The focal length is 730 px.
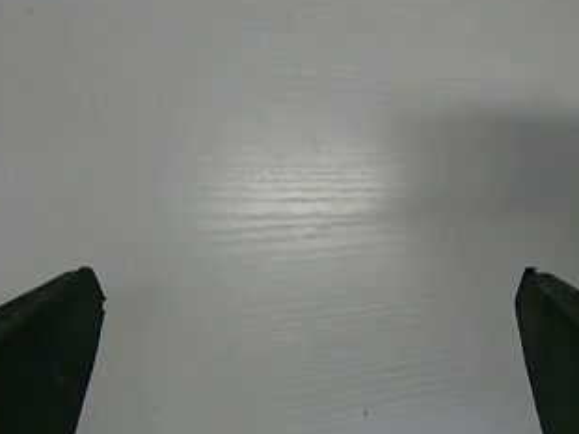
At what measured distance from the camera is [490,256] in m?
0.376

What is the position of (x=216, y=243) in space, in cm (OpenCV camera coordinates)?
(-3.3, 1.2, 33.8)

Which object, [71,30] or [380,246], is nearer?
[71,30]

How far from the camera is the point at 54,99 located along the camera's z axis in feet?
1.051

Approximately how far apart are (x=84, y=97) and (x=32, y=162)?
3.6 centimetres

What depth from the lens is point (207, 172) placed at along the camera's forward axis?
1.106 ft

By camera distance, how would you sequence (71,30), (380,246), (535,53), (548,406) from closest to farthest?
(548,406) < (71,30) < (380,246) < (535,53)

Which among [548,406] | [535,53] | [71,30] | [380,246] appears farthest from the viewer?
[535,53]

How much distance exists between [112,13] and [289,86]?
86 mm

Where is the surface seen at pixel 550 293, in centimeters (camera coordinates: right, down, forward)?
(4.7, 1.4, 12.8)

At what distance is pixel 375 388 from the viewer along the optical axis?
35.7cm

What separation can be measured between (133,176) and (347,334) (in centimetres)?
12.5

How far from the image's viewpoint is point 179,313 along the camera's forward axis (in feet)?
1.089

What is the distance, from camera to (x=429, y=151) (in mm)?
368

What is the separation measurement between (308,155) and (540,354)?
22.7cm

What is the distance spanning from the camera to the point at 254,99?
0.344 meters

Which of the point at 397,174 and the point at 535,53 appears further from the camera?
the point at 535,53

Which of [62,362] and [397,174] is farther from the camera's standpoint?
[397,174]

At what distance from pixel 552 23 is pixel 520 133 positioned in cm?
6.6

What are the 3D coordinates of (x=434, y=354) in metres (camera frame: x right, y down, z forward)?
(0.074, 0.069, 0.366)

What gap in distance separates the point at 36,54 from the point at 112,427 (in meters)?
0.164

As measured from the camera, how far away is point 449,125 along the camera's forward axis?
372 mm

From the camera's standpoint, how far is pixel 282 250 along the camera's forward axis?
1.135 ft
